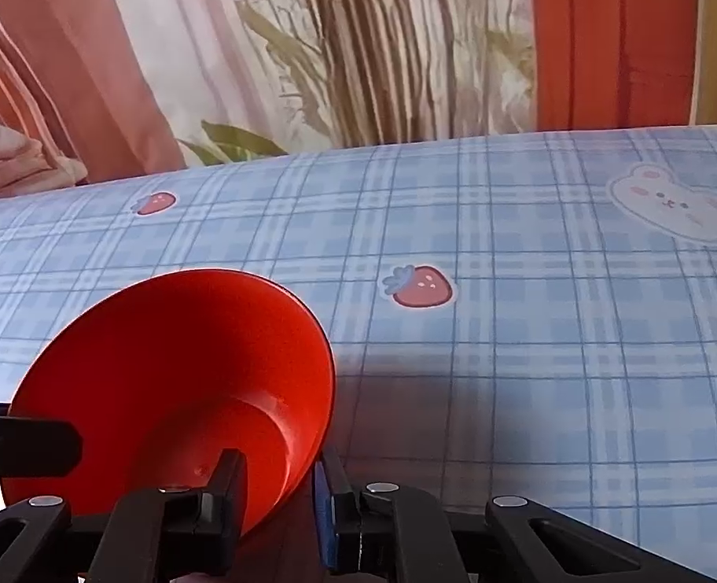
**Work out how far pixel <467, 90> is from the camera's viewpoint.**
Pixel <467, 90> appears at a camera distance of 38.0 centimetres.

**Work out how far pixel <144, 1> is from the camera's viewpoint.**
Pixel <144, 1> appears at a camera distance of 37.2 centimetres.

**Work out how far pixel <67, 252> is from the camera's viewpoint.**
Pixel <67, 252> appears at a camera distance of 33.5 centimetres.

**Work out how far pixel <664, 122> is from the camera's viewpoint.**
Pixel <664, 122> appears at a camera distance of 33.9 centimetres.

**Work out how far pixel <146, 536> is from the camera's viewpoint.**
Pixel <146, 536> appears at a camera distance of 7.5 centimetres.

**Work out how far pixel <615, 264> is from the camera's viewpoint.**
Pixel <615, 264> appears at a camera distance of 24.9 centimetres.

